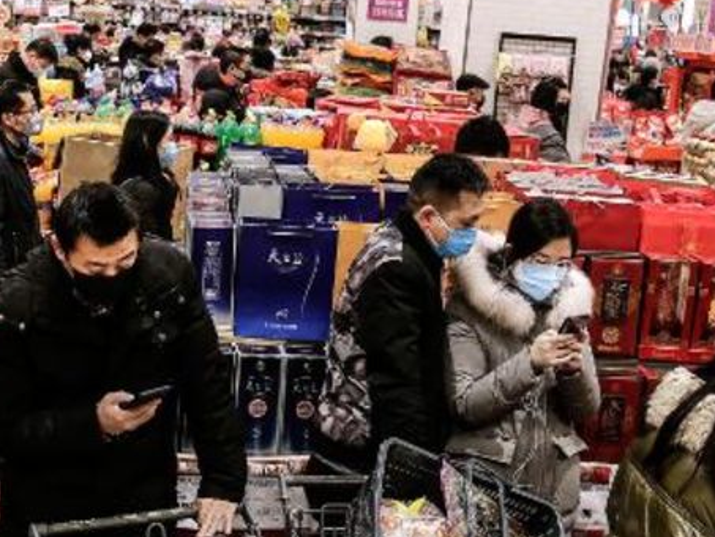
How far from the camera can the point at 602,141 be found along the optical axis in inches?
371

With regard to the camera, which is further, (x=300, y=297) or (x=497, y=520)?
(x=300, y=297)

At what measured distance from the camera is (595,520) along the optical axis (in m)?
3.87

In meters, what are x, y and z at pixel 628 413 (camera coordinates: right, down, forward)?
(1.00, 0.53, 4.47)

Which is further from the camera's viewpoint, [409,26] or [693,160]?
[409,26]

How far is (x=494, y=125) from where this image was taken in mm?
5789

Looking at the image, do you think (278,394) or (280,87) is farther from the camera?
(280,87)

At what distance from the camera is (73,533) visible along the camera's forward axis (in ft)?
9.60

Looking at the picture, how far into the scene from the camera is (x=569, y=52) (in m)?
10.0

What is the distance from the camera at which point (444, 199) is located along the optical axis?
3.45 m

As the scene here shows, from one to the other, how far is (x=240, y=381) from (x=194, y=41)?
11822 mm

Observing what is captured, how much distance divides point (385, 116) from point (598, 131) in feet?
9.75

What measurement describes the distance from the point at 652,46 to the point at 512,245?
2348cm

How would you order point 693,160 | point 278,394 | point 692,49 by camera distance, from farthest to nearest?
point 692,49 → point 693,160 → point 278,394

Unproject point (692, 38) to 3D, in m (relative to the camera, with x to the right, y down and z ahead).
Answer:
(5.40, -3.72, 19.22)

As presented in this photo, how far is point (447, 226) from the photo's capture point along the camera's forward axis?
11.4 feet

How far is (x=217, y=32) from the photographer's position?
24.1 metres

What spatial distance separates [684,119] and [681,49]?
6.37 metres

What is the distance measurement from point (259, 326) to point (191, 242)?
44cm

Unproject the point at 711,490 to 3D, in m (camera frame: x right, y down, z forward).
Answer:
(0.76, 0.48, 2.62)

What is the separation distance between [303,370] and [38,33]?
484 inches

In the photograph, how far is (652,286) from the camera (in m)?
4.56

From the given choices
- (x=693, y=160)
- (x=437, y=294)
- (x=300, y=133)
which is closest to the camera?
(x=437, y=294)
